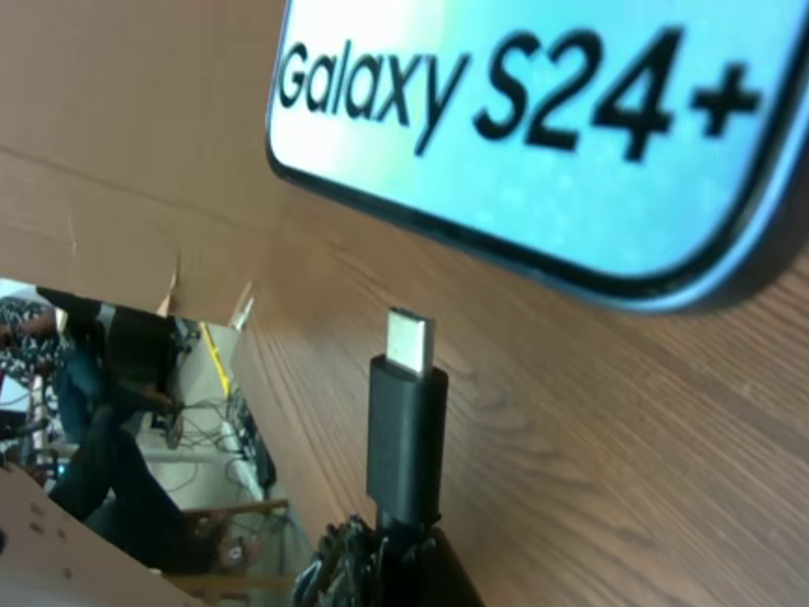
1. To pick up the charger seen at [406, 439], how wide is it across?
1 cm
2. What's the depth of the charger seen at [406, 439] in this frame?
8 cm
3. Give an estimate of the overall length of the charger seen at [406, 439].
3 cm
